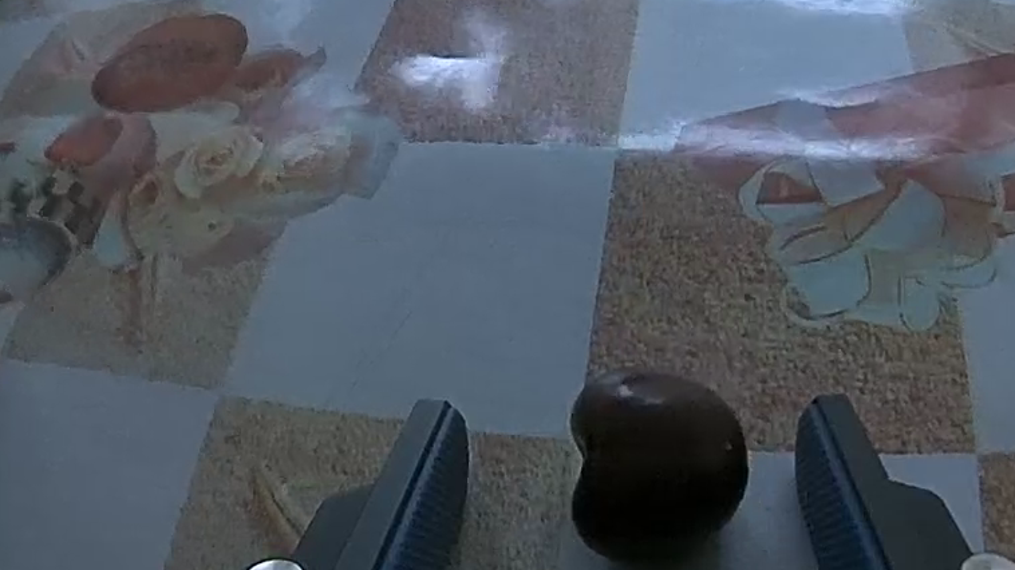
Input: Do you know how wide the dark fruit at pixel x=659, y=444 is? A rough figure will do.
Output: 23 mm.
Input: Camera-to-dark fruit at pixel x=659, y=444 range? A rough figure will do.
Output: 107 mm.
